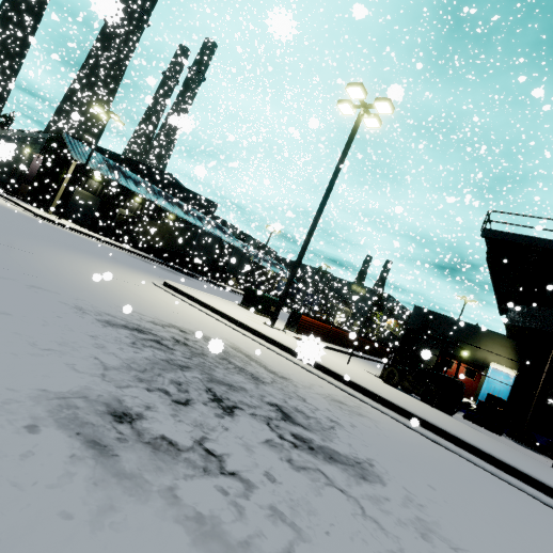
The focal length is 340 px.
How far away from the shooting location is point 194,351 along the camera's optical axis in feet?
19.7

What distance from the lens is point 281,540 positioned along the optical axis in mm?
2177

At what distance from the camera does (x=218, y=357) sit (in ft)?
20.7

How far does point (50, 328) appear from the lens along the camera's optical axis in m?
4.29

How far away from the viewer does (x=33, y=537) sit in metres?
1.59

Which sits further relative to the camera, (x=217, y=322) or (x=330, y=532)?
(x=217, y=322)

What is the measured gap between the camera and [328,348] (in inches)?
632

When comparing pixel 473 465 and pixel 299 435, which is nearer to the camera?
pixel 299 435

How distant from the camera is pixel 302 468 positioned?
10.8 feet

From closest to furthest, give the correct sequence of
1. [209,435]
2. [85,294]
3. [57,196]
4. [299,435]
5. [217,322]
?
[209,435] → [299,435] → [85,294] → [217,322] → [57,196]

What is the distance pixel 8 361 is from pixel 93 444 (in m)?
1.33

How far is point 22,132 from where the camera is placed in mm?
44706

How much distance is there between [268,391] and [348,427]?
1.37 metres

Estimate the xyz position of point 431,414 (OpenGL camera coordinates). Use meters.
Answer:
(3.87, -3.44, -8.24)

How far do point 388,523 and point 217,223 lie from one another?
50875 mm

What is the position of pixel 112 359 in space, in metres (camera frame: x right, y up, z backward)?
(-1.90, -0.97, -4.09)

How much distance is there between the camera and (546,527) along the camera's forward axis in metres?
4.39

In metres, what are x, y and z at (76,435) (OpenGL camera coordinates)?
(-1.37, -1.10, -2.43)

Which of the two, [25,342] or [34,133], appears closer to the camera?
[25,342]

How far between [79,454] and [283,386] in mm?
4192

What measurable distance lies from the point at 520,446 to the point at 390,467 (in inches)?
362

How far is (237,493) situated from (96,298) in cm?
573

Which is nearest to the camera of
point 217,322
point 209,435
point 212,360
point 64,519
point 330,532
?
point 64,519
